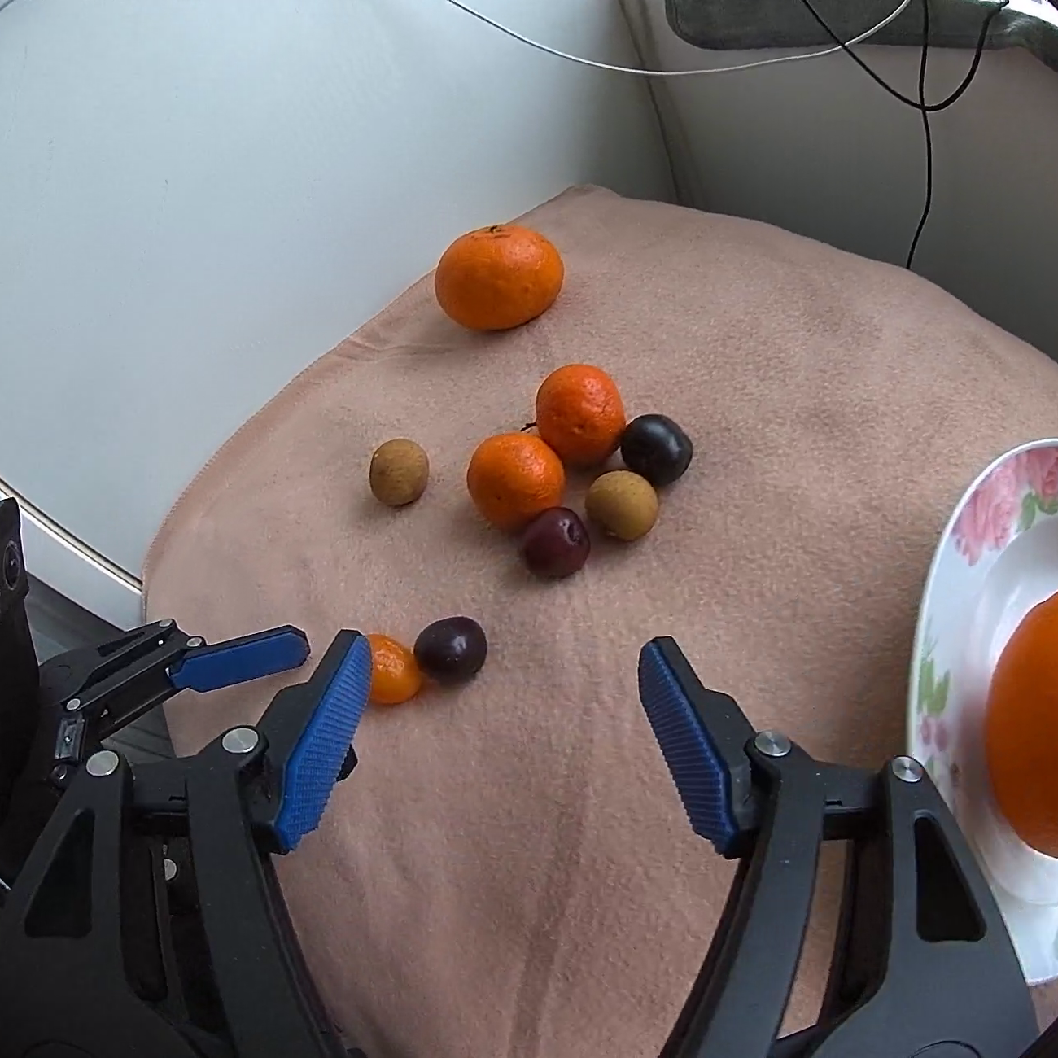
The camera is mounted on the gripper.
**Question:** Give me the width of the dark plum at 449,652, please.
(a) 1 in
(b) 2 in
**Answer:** a

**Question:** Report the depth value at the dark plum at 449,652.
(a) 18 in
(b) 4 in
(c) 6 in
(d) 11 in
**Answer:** c

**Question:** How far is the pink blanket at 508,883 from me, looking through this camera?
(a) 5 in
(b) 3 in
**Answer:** a

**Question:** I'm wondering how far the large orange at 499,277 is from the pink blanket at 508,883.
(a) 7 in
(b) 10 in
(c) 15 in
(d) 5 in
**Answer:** b

